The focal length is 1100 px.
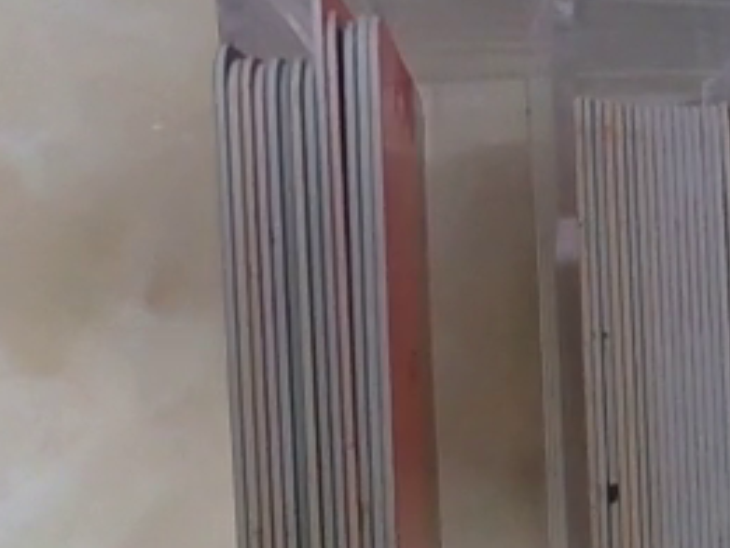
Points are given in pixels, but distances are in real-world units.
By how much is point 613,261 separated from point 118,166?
7.4 centimetres

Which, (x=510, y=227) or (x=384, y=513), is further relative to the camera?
(x=510, y=227)

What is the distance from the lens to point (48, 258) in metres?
0.149

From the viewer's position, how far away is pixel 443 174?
0.532 ft

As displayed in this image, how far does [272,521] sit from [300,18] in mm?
36

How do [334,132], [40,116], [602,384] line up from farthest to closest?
[40,116], [602,384], [334,132]

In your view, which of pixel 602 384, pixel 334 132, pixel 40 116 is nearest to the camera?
pixel 334 132

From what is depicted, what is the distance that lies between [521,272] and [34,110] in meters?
0.074

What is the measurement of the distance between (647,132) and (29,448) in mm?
92

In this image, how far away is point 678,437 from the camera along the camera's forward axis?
4.25 inches

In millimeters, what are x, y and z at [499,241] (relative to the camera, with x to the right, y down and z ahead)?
(20, -5, 164)

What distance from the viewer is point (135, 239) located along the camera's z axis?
15.2 centimetres

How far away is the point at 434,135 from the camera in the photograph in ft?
0.531

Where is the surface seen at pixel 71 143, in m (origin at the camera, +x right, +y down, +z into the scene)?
(-0.040, -0.018, 0.149)

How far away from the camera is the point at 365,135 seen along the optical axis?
78 millimetres

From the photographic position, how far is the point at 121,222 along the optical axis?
0.151 m

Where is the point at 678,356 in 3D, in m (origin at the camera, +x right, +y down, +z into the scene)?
(0.030, 0.008, 0.108)

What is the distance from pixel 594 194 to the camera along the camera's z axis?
107mm

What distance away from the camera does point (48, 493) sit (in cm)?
14.9

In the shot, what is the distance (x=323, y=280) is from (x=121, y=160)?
8.2 centimetres

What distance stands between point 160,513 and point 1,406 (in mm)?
26

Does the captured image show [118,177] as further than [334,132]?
Yes

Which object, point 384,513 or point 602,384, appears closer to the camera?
point 384,513
